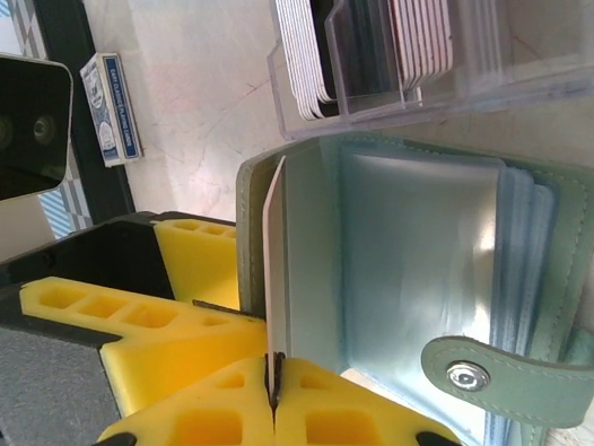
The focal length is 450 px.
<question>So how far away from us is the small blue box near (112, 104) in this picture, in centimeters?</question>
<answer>35.3 cm</answer>
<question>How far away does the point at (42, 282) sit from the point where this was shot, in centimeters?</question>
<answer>11.1 cm</answer>
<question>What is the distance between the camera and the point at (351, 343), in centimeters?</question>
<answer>17.7 cm</answer>
